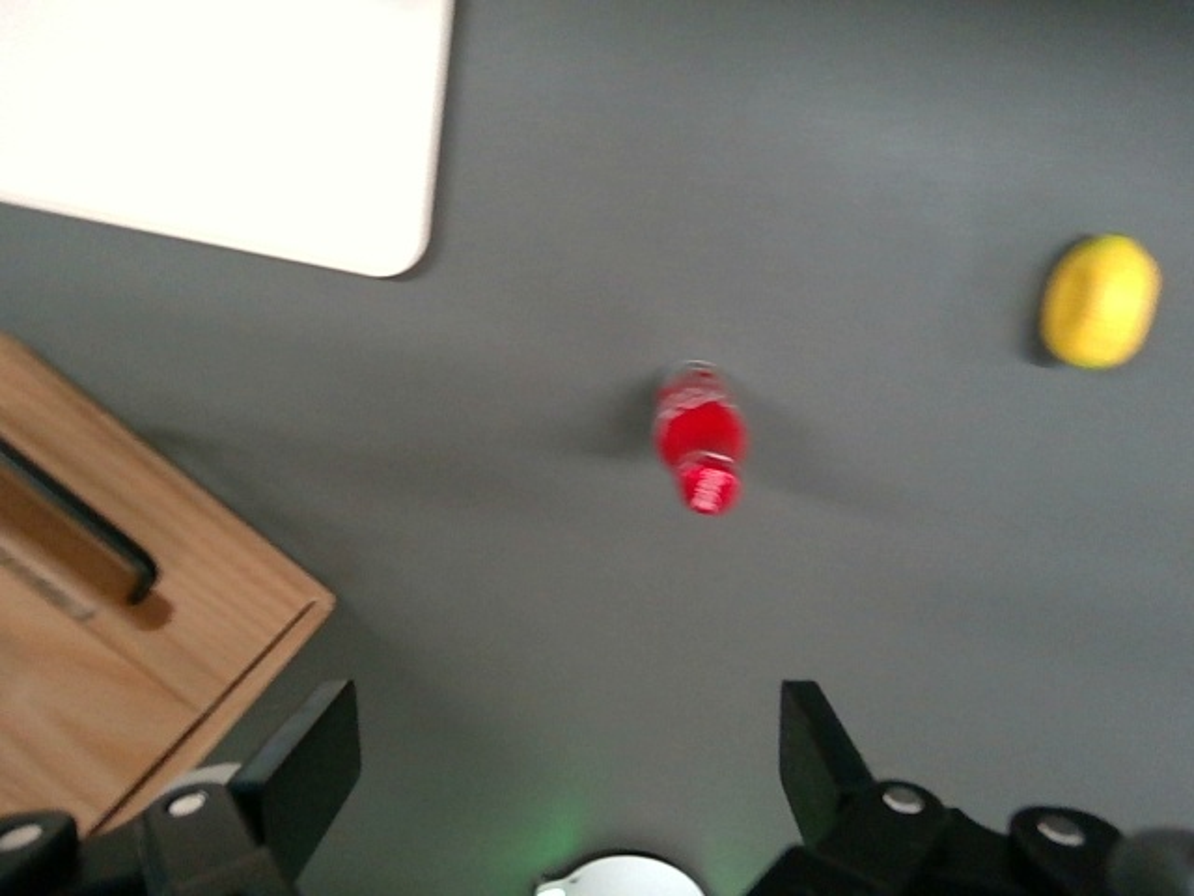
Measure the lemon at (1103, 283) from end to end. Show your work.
Actual span ≈ 8.4 cm
Opposite edges: (1083, 367), (1116, 235)
Apparent span = √((1116 - 1083)² + (367 - 235)²) = 136 px
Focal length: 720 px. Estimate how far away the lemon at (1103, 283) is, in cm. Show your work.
Distance = focal length × actual span / apparent span = 720 × 8.4 / 136 = 44.5 cm
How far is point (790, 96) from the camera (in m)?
0.46
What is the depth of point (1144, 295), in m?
0.45
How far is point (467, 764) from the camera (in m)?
0.67
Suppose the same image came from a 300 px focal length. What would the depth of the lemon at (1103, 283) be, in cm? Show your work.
Distance = focal length × actual span / apparent span = 300 × 8.4 / 136 = 18.5 cm
